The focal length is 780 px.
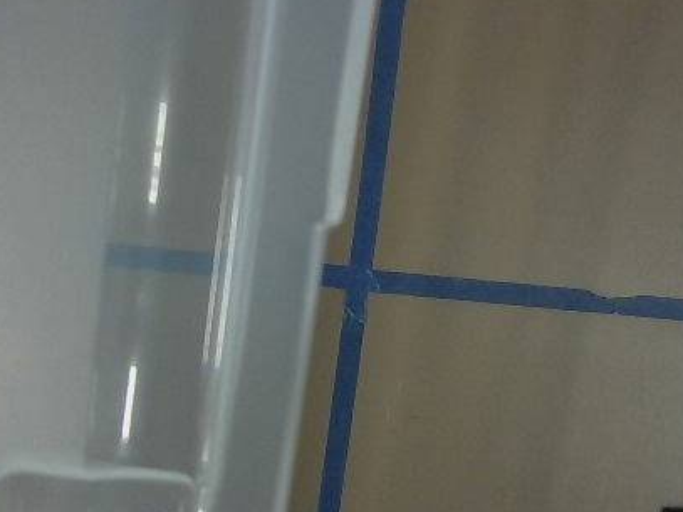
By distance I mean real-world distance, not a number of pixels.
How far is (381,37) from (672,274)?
16.4 cm

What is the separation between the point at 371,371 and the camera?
1.120ft

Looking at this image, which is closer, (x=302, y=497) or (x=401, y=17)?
(x=401, y=17)

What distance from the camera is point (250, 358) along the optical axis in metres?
0.336

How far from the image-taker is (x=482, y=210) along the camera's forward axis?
329 millimetres

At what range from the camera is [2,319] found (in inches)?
12.76

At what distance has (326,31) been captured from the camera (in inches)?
12.14

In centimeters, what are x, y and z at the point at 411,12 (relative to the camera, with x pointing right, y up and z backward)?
(2.8, 9.7, -30.9)

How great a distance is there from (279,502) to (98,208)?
0.497 ft

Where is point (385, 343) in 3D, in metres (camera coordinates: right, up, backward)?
(0.019, -0.038, -0.339)

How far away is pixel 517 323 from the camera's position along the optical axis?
342 millimetres

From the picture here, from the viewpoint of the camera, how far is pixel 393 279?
33.3 cm

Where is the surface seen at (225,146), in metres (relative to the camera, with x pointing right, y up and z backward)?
(-0.047, 0.044, -0.316)

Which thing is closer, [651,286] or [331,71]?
[331,71]

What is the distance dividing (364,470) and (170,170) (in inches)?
6.20

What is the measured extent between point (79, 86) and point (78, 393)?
0.128 m

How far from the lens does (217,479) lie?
0.347m

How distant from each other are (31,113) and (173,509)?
7.06 inches

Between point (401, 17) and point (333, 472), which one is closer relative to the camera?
point (401, 17)

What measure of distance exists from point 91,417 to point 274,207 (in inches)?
4.72

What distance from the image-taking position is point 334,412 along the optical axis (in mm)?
344
